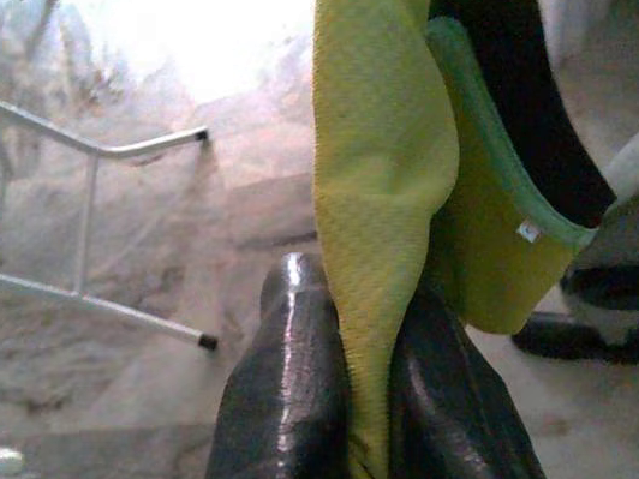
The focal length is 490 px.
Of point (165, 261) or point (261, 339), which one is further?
point (165, 261)

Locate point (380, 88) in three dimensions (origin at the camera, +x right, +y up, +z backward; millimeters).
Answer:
(8, 20, -65)

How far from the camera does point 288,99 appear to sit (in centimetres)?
108.2

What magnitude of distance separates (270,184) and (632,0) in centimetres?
81.1

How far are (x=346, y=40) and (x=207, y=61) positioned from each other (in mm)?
1247

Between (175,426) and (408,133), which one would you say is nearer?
(408,133)

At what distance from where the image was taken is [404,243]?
0.06m

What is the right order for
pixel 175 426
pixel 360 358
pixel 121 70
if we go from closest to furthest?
pixel 360 358 → pixel 175 426 → pixel 121 70

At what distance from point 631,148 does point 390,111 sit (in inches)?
14.10

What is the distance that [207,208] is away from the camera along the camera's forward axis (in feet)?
3.25

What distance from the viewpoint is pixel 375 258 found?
6.2cm

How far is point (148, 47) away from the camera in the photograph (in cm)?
129.2

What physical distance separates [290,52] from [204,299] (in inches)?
24.52

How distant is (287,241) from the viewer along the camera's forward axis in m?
0.92

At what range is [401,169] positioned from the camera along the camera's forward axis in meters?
0.07

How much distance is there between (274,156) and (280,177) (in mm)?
56

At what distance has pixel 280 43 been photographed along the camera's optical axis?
1.18m

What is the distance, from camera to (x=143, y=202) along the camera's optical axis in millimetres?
1039

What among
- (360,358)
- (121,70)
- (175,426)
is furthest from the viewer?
(121,70)

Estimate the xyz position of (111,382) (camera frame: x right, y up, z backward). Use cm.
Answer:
(-37.7, -25.8, -87.2)

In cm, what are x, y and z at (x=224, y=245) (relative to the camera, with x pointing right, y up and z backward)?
(-18.4, -1.1, -94.4)

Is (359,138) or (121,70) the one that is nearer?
(359,138)

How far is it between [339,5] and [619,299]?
46.3 centimetres
